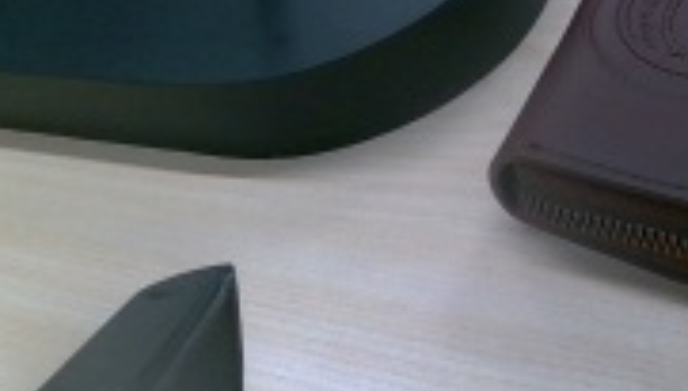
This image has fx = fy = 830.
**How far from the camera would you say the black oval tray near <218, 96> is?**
Around 233 mm

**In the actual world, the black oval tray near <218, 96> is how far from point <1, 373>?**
Around 92 mm

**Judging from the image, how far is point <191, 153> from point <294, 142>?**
Around 38 mm

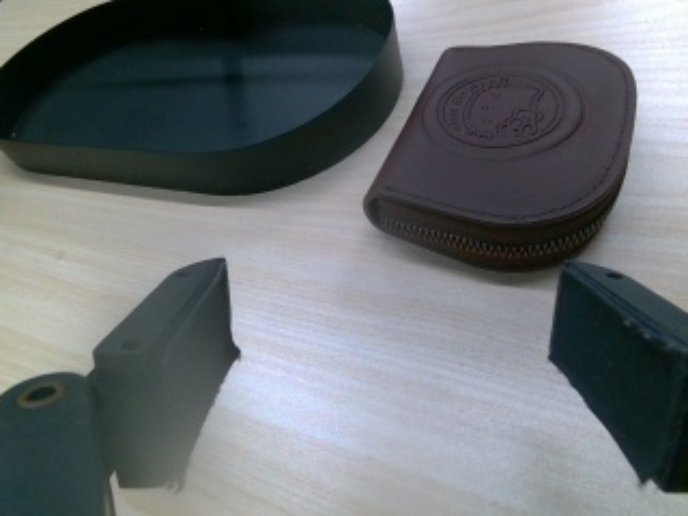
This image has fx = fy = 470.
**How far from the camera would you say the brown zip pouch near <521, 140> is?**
Around 171 mm

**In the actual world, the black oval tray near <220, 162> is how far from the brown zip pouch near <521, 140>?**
Around 131 mm

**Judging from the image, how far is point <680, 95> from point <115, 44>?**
Around 384 mm

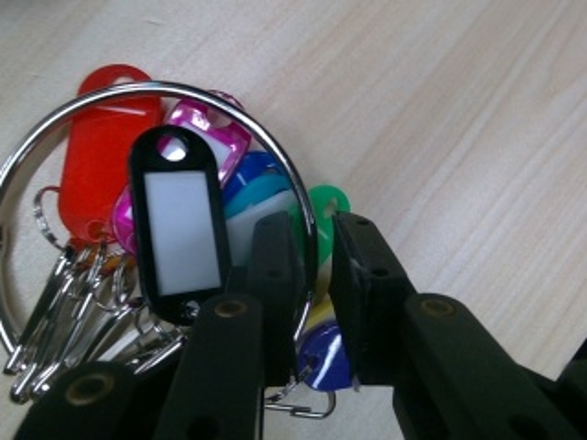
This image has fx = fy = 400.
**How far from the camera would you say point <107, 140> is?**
Around 98 mm

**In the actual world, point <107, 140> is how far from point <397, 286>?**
Around 78 mm

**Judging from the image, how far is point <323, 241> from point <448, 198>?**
Around 57 mm

